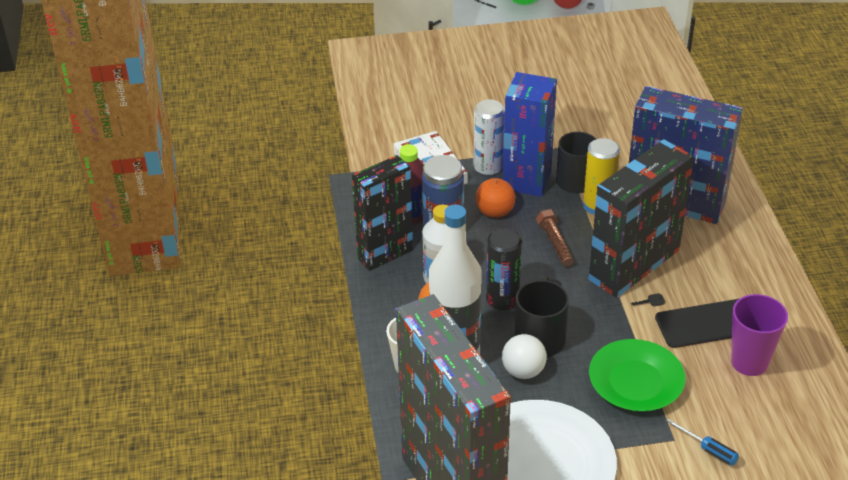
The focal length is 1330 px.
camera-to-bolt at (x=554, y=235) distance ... 2.21 m
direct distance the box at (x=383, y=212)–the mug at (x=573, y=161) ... 0.37 m
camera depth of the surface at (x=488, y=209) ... 2.25 m
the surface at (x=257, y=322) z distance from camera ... 3.33 m
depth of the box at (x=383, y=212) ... 2.12 m
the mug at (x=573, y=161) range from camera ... 2.28 m
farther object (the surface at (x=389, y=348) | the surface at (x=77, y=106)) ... The surface at (x=77, y=106)
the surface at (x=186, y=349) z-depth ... 3.27 m
